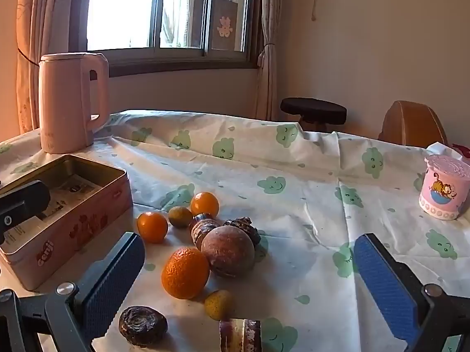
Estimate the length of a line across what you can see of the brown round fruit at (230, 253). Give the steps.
Physical span ~ 4.9 cm
Endpoints: (216, 227), (242, 275)
Span in pixels = sqrt((242 - 216)**2 + (275 - 227)**2) = 55 px
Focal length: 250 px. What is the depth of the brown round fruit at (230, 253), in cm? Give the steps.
Distance = focal length * physical span / span in pixels = 250 * 4.9 / 55 = 22.3 cm
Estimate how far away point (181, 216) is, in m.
0.279
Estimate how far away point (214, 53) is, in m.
1.939
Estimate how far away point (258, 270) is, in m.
0.235
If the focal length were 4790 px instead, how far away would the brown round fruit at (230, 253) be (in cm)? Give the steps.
Distance = focal length * physical span / span in pixels = 4790 * 4.9 / 55 = 426.7 cm
